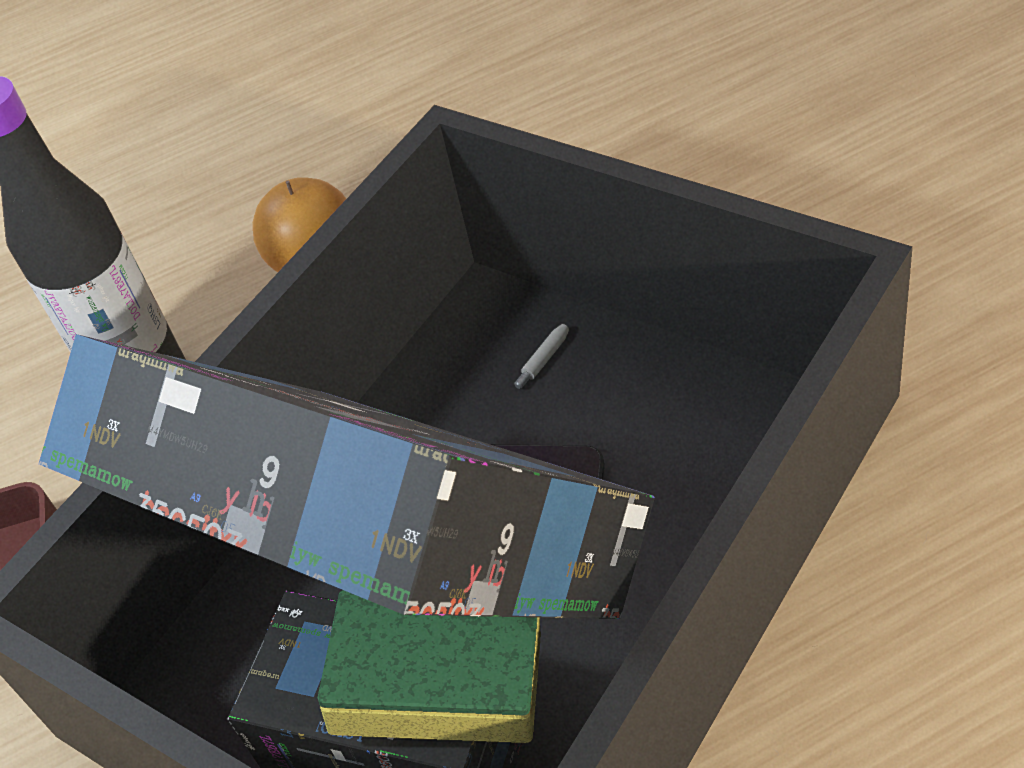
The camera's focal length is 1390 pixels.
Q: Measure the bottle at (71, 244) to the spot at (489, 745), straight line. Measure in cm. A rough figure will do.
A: 36 cm
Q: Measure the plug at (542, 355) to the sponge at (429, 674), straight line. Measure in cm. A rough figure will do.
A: 29 cm
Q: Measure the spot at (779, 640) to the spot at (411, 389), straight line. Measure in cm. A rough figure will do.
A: 28 cm
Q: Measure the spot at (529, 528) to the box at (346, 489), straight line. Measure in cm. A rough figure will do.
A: 8 cm
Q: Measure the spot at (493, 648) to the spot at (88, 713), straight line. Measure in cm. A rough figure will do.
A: 18 cm
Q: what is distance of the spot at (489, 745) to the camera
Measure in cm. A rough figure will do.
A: 64 cm
